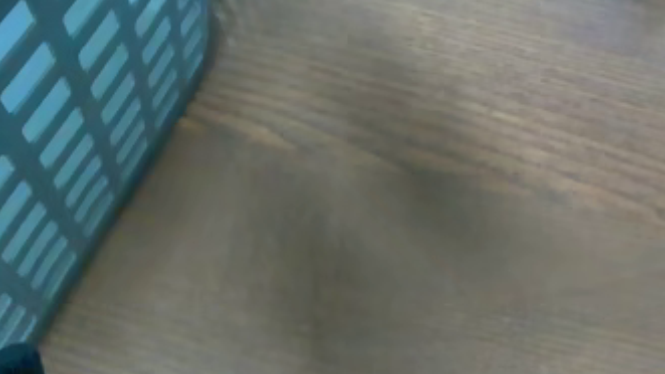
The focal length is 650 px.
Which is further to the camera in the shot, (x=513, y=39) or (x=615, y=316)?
(x=513, y=39)

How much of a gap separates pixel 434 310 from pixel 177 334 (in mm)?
150

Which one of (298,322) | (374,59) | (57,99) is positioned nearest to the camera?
(57,99)

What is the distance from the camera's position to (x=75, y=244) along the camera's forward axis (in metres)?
0.337

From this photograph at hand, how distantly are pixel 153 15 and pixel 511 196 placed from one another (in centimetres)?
24.9

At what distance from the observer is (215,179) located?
42.0 centimetres

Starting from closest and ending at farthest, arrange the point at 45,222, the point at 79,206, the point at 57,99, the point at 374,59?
the point at 57,99 < the point at 45,222 < the point at 79,206 < the point at 374,59

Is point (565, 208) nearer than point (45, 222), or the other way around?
point (45, 222)

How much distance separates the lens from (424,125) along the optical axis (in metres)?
0.443

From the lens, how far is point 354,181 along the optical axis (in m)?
0.424

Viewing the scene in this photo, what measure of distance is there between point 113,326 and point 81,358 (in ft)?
0.077

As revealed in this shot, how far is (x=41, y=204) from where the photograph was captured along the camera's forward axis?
10.90 inches

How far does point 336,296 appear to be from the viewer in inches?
15.44

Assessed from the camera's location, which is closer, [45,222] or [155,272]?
[45,222]

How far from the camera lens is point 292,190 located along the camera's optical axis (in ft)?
1.376

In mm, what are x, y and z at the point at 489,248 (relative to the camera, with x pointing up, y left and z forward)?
(-38, -98, 408)

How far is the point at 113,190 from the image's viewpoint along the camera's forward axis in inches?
14.01

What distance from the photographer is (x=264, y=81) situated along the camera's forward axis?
0.453m

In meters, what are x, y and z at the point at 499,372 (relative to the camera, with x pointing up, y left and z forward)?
(-0.106, -0.096, 0.377)

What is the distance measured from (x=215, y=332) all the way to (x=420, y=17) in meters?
0.269

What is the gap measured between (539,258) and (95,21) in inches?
11.46

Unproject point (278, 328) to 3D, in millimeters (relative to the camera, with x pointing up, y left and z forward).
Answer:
(-81, 31, 384)

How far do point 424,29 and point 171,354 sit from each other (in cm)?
28.4
